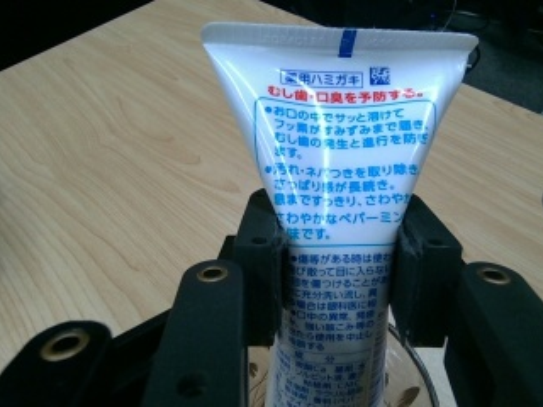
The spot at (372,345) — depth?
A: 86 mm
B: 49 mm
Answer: A: 86 mm
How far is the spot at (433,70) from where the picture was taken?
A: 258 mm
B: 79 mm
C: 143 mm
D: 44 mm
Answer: B: 79 mm
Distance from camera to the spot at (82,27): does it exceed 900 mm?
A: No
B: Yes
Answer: A: No
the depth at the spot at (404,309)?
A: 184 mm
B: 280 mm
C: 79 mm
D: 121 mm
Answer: C: 79 mm
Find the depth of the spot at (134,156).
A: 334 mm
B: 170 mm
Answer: A: 334 mm
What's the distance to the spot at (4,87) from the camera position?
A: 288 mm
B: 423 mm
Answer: B: 423 mm
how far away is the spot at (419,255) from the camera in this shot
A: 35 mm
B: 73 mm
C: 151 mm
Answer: B: 73 mm
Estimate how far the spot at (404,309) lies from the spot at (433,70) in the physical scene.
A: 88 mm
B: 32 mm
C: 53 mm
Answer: C: 53 mm
